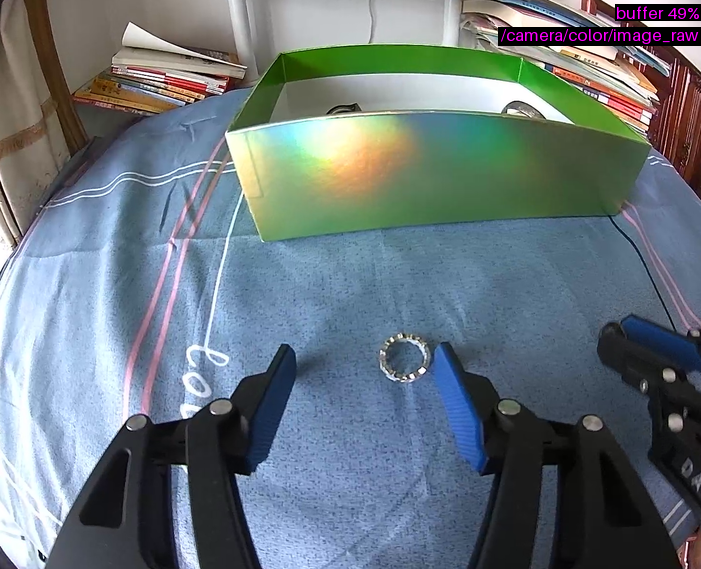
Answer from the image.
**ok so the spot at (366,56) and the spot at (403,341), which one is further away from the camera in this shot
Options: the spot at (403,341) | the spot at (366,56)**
the spot at (366,56)

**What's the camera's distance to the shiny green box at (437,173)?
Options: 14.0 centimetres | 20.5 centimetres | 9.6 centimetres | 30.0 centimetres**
14.0 centimetres

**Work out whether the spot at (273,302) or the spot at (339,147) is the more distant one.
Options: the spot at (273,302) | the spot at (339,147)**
the spot at (273,302)

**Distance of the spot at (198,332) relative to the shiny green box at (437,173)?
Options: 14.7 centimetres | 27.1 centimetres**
14.7 centimetres

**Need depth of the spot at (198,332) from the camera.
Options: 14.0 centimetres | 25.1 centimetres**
14.0 centimetres

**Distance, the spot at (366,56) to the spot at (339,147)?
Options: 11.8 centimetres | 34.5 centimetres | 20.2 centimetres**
20.2 centimetres

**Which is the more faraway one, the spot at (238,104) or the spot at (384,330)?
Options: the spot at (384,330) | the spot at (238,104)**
the spot at (238,104)

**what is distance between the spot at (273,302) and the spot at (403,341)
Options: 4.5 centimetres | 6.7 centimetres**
6.7 centimetres

